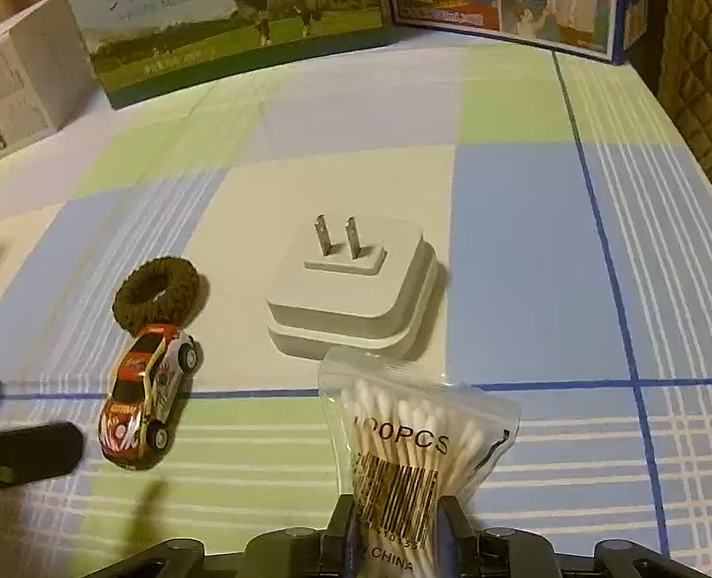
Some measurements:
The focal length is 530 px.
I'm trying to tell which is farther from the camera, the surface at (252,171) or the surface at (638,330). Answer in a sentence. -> Seen from the camera, of the surface at (252,171) and the surface at (638,330) the further one is the surface at (252,171).
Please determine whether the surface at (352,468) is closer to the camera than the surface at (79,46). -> Yes.
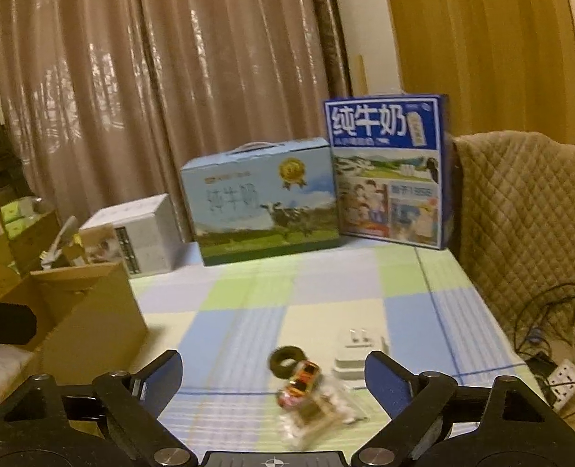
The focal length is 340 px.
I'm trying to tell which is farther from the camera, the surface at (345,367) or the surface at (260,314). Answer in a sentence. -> Seen from the camera, of the surface at (345,367) and the surface at (260,314) the further one is the surface at (260,314).
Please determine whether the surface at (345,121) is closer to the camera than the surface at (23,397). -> No.
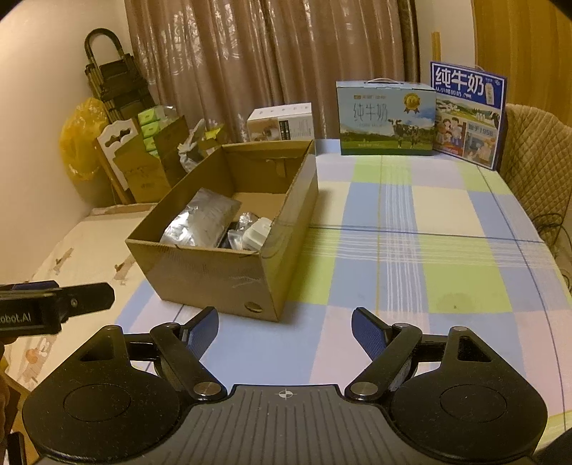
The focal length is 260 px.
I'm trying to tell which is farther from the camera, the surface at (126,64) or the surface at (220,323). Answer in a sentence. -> Seen from the camera, of the surface at (126,64) and the surface at (220,323) the further one is the surface at (126,64).
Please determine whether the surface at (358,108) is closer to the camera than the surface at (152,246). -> No.
